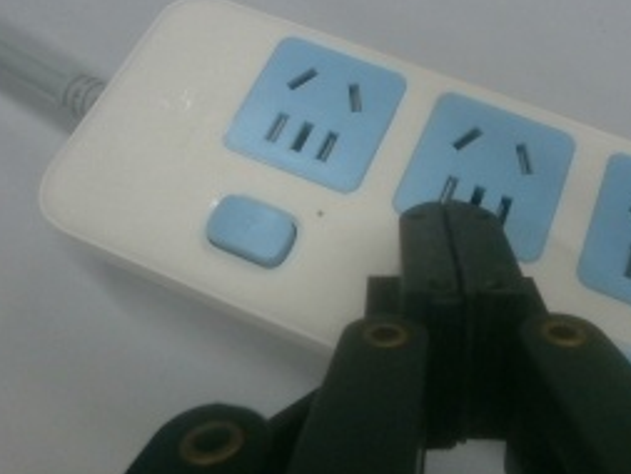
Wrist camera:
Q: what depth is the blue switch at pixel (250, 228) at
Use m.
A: 0.116 m
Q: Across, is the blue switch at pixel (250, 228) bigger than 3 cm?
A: No
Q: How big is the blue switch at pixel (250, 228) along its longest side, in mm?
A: 19 mm
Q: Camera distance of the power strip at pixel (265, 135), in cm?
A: 12.5 cm
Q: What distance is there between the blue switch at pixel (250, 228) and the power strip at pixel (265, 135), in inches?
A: 0.9 in
